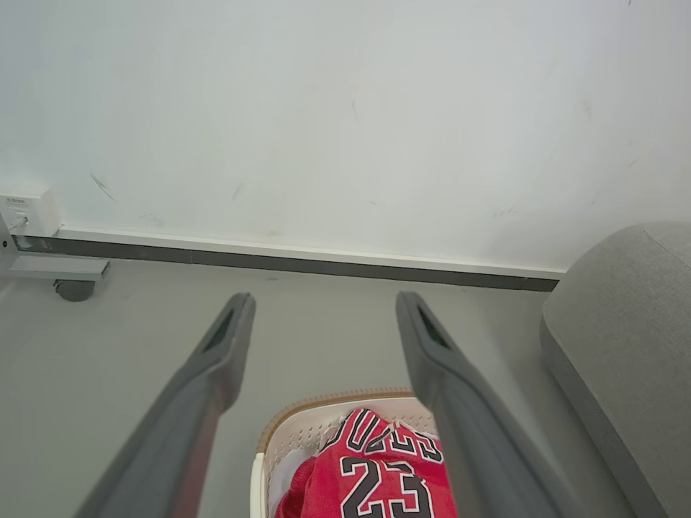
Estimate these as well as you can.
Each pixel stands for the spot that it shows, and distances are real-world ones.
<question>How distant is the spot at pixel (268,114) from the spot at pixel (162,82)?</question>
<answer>About 18.2 centimeters, straight-line.</answer>
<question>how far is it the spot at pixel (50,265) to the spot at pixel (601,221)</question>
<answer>Best guess: 115.3 centimeters.</answer>
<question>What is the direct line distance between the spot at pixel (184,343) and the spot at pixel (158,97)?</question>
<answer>Looks like 43.2 centimeters.</answer>
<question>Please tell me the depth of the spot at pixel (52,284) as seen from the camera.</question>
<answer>The spot at pixel (52,284) sits about 61.2 centimeters away.</answer>
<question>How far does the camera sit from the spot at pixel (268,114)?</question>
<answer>It's about 62.0 centimeters away.</answer>
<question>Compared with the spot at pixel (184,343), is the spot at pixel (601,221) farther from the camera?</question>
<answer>Yes.</answer>
